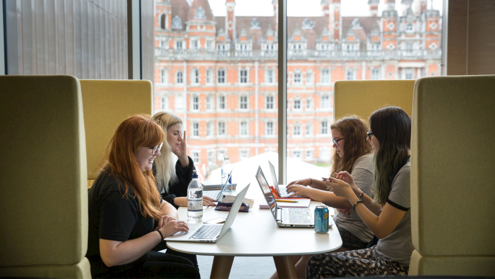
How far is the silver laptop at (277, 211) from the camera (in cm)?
168.8
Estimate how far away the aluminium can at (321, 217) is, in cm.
149.7
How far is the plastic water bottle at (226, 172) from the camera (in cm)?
263.3
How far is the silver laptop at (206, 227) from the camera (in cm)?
146.7
